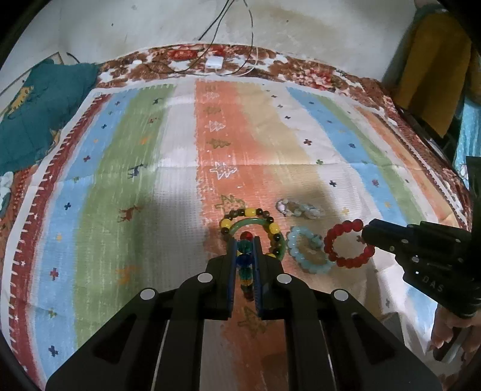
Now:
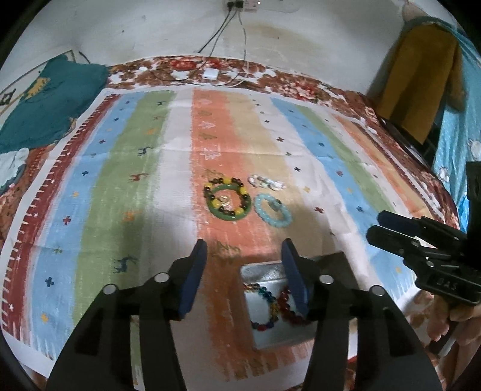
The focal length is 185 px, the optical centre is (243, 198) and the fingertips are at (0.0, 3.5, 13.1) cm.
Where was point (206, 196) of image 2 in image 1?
[224, 239]
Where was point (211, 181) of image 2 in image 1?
[229, 214]
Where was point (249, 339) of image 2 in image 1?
out of view
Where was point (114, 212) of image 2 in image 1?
[104, 268]
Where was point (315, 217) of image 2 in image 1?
[358, 250]
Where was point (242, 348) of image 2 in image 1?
out of view
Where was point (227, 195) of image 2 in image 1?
[252, 234]
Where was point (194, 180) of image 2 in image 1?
[204, 214]
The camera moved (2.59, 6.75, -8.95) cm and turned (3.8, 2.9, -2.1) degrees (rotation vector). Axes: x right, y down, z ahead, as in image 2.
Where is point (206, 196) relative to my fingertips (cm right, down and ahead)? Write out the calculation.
Match in image 1: (224, 239)
Lens distortion: small
Without the rotation = (224, 239) rotated by (-3.8, -2.9, 2.1) degrees = (212, 251)
Parallax in y = 251 - 196 = 55 px
Pixels from centre = 251 - 198 = 53 px
Depth = (focal length · move down - pixels from centre · move ahead) / parallax = (185 · 6.75 - 53 · (-8.95)) / 55 = (1248.75 - (-474.35)) / 55 = 1723.1 / 55 = 31.3 cm
Right of the camera = (x - centre x) · depth / focal length = (206 - 243) · 31.3 / 185 = -6.3 cm
Down from the camera = (y - centre y) · depth / focal length = (196 - 198) · 31.3 / 185 = -0.3 cm
From the fingertips = (right, down, depth) - fingertips = (-6.3, -0.3, 31.3) - (0.0, 3.5, 13.1) = (-6.3, -3.8, 18.2) cm
Between the fingers? no
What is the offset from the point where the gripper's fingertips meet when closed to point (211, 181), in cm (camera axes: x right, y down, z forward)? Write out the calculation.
Match in image 1: (229, 214)
Lens distortion: small
Without the rotation = (229, 214) rotated by (-3.8, -2.9, 2.1) degrees = (219, 226)
Parallax in y = 226 - 181 = 45 px
Pixels from centre = 226 - 198 = 28 px
Depth = (focal length · move down - pixels from centre · move ahead) / parallax = (185 · 6.75 - 28 · (-8.95)) / 45 = (1248.75 - (-250.6)) / 45 = 1499.35 / 45 = 33.3 cm
Right of the camera = (x - centre x) · depth / focal length = (211 - 243) · 33.3 / 185 = -5.8 cm
Down from the camera = (y - centre y) · depth / focal length = (181 - 198) · 33.3 / 185 = -3.1 cm
From the fingertips = (right, down, depth) - fingertips = (-5.8, -3.1, 33.3) - (0.0, 3.5, 13.1) = (-5.8, -6.6, 20.2) cm
Between the fingers? no
